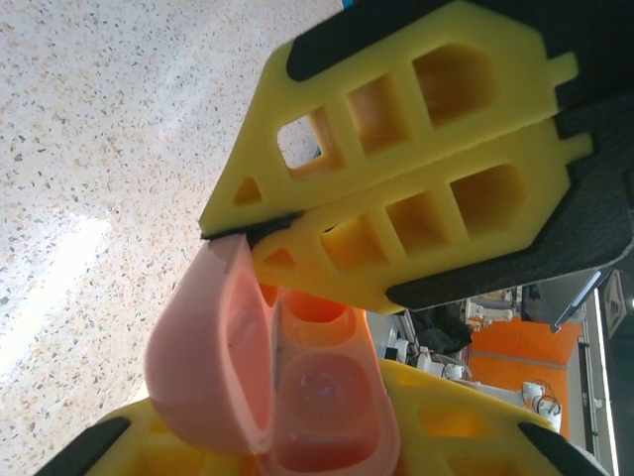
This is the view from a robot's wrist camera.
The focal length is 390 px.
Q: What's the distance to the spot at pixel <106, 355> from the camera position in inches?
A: 9.4 in.
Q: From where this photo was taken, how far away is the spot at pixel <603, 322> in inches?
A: 141.8 in.
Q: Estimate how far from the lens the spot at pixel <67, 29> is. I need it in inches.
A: 8.2 in.
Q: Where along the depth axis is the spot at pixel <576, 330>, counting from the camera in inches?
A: 125.8 in.
